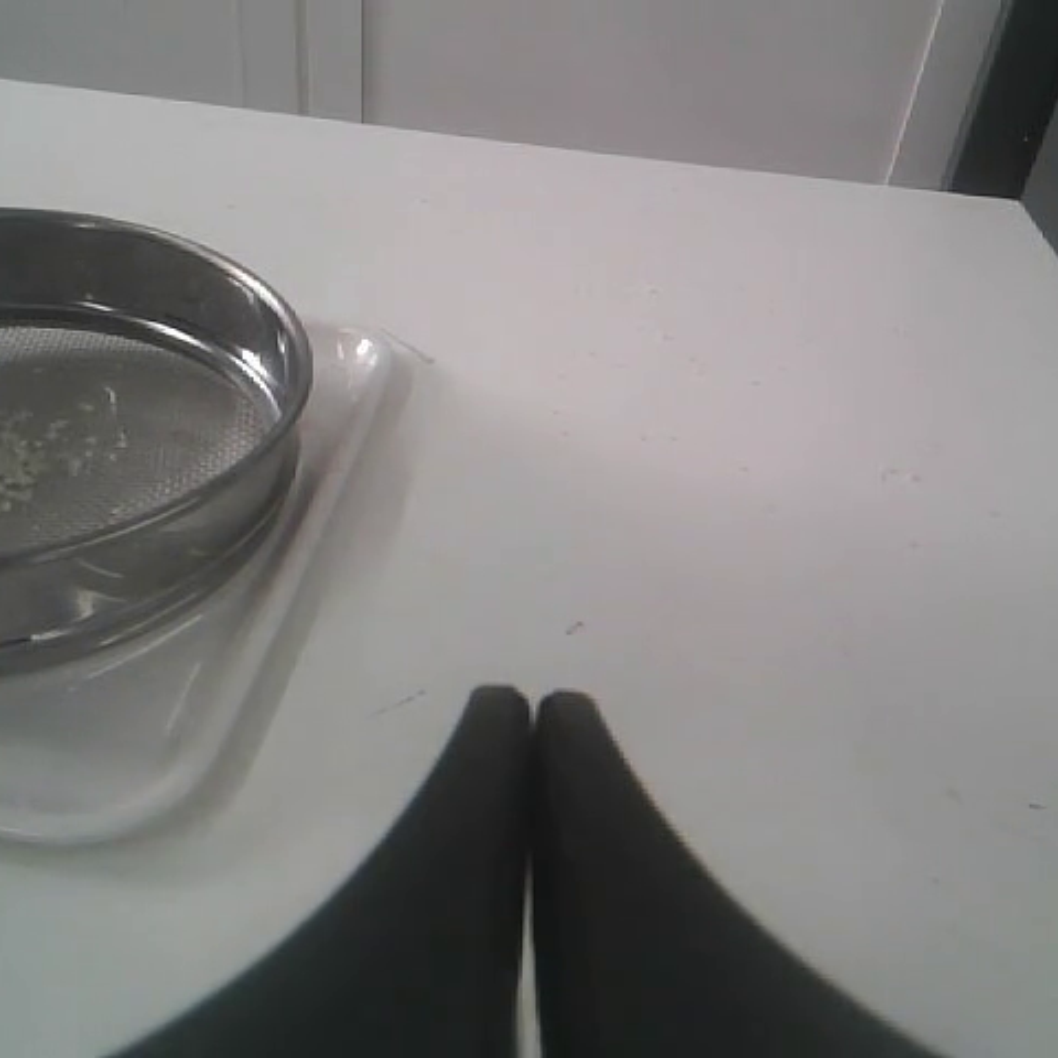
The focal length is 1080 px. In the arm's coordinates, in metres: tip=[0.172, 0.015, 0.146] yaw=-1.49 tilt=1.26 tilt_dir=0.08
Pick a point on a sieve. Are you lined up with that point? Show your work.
Sieve: at (67, 395)
Where the gripper would land, going straight down: below the picture
Gap right in the picture ~ -0.169 m
Gap up in the picture ~ 0.270 m
Picture right, in the arm's axes = (cos(yaw), sin(yaw)) = (cos(-1.49), sin(-1.49)) = (0.081, -0.997)
Picture up, in the arm's axes = (-sin(yaw), cos(yaw)) = (0.997, 0.081)
Move = gap right * picture right + gap up * picture up = -0.169 * (0.081, -0.997) + 0.270 * (0.997, 0.081) = (0.256, 0.190) m
New position = tip + move = (0.172, 0.015) + (0.256, 0.190) = (0.428, 0.205) m
Distance to move = sqrt(0.256**2 + 0.190**2) = 0.319 m
Lined up (within 0.02 m)? 0.319 >= 0.02, so no
